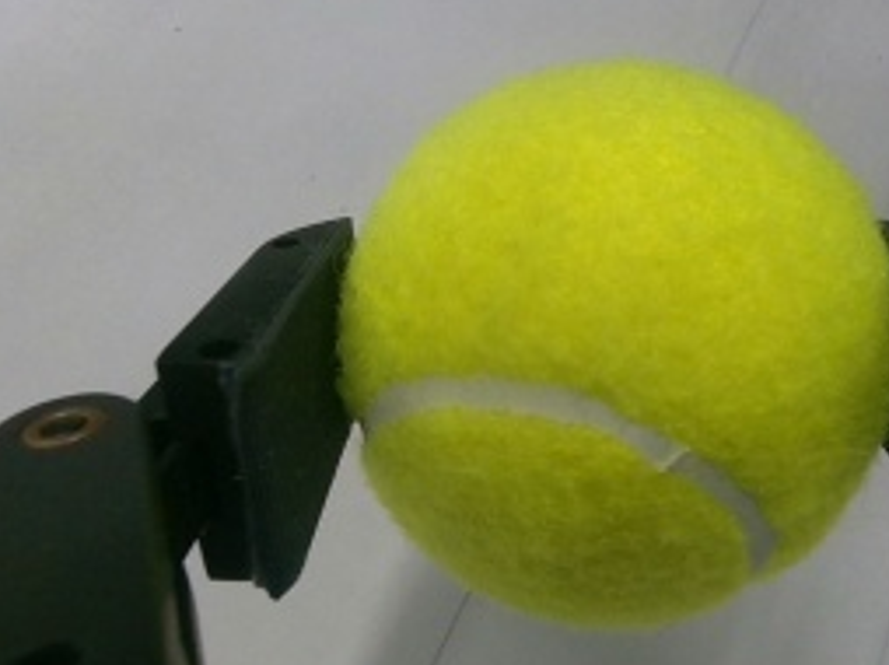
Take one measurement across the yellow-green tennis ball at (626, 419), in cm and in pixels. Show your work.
True span ≈ 5.4 cm
Endpoints: (597, 63), (644, 625)
Span in the image = sqrt((644 - 597)^2 + (625 - 63)^2) = 564 px
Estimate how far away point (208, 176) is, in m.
0.188
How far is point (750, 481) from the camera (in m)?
0.064
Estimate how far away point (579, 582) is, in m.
0.070
